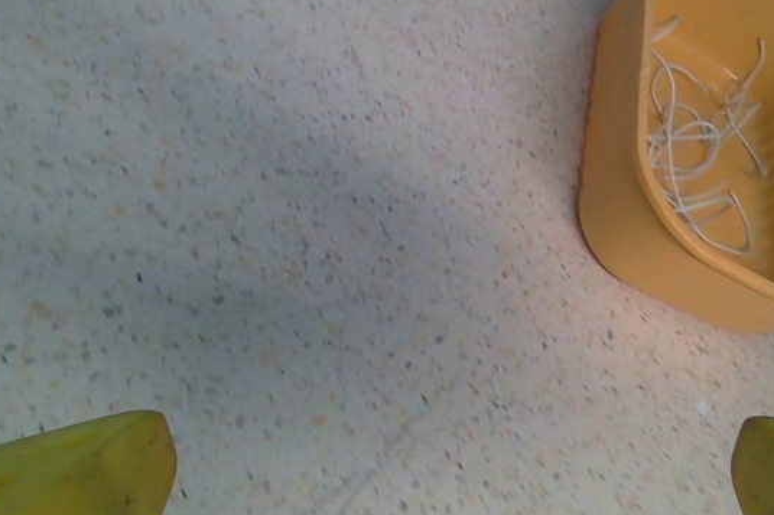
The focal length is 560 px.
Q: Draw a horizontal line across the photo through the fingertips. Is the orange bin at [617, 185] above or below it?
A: above
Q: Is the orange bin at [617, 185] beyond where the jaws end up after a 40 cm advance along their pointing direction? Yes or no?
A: no
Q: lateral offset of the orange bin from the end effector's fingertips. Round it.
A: 8 cm to the right
